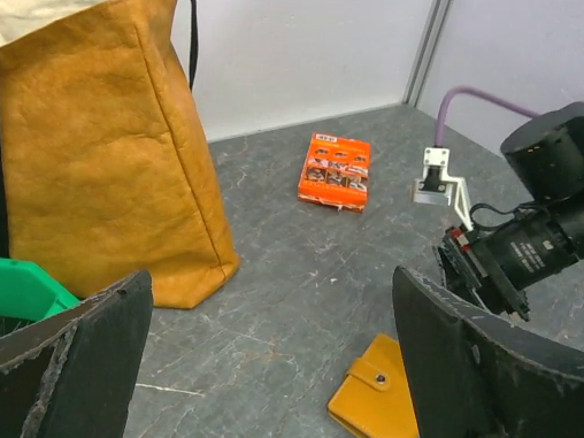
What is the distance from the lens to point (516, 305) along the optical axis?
372mm

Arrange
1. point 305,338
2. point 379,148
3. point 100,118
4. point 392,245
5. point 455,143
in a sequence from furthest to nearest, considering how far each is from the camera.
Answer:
point 455,143
point 379,148
point 392,245
point 305,338
point 100,118

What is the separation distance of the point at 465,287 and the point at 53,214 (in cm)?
37.2

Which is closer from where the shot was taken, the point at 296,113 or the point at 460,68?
the point at 296,113

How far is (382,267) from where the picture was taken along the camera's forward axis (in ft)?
1.901

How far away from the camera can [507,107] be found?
871mm

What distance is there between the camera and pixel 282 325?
1.590ft

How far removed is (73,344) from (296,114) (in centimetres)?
82.5

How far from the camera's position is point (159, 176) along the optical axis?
42.0 centimetres

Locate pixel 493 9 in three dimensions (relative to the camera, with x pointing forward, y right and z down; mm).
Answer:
(852, 377, -392)

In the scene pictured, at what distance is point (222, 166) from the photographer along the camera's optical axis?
0.710m

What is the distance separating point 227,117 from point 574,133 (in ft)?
1.871

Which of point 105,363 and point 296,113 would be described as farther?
point 296,113

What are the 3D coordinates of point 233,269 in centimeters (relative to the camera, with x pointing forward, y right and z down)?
(51.7, -6.7, 5.8)

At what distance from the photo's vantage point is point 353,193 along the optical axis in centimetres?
65.6

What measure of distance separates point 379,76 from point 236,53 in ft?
1.173

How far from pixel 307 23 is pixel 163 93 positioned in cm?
47.0

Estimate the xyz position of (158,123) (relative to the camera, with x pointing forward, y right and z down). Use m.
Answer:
(0.401, -0.120, -0.086)

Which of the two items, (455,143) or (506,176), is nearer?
(506,176)

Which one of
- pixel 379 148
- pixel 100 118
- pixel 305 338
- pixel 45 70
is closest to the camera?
pixel 45 70

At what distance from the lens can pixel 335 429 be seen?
1.321 feet

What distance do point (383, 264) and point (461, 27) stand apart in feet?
1.951

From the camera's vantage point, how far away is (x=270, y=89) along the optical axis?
81.3cm
